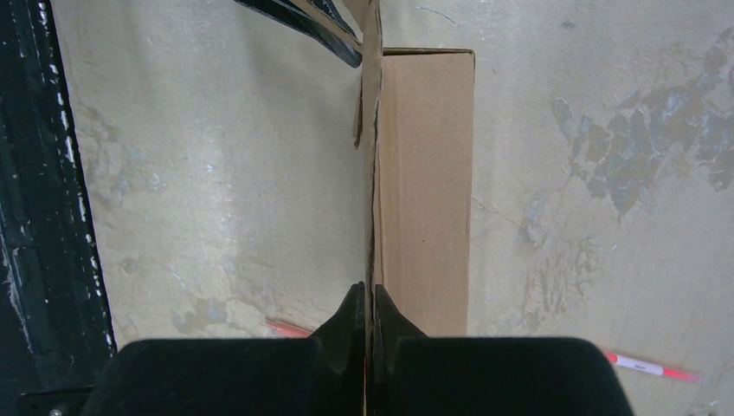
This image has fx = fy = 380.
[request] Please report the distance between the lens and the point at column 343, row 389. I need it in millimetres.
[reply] 47 mm
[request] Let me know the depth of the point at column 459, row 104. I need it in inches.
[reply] 7.7 in
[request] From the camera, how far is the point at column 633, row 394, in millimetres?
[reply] 360 mm
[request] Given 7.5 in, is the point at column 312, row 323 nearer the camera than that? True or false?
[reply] False
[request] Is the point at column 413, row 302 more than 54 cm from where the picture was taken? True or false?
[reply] False
